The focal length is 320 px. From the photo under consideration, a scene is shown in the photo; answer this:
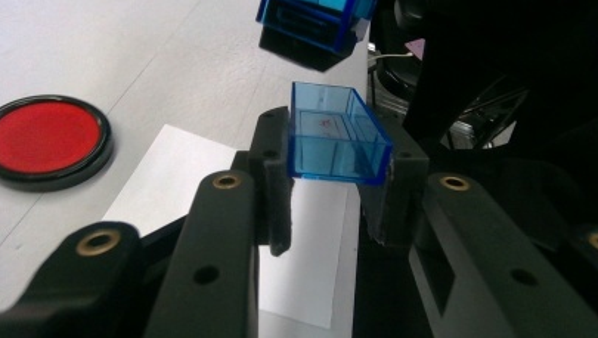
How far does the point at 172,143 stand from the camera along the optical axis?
23.1 centimetres

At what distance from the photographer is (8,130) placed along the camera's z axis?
18.9 centimetres

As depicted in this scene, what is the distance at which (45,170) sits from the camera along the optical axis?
7.16 inches

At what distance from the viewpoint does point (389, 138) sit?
0.300 ft

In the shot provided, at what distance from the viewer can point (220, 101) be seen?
0.269 m

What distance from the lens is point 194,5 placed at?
0.334 m

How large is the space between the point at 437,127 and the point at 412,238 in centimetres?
41.9

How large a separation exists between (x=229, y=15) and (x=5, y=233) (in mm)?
277

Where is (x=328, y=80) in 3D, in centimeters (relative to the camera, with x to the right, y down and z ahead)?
(3.1, -9.2, 32.9)

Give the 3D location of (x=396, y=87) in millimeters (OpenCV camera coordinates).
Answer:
(252, -210, 822)

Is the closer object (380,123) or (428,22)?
(380,123)

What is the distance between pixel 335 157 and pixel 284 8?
0.135 feet

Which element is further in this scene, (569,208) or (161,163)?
(569,208)

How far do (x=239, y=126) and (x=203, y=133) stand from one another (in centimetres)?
3.1

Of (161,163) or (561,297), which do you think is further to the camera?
(161,163)

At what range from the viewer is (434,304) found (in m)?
0.074

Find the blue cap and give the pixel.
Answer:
[335,136]

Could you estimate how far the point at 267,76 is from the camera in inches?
11.99
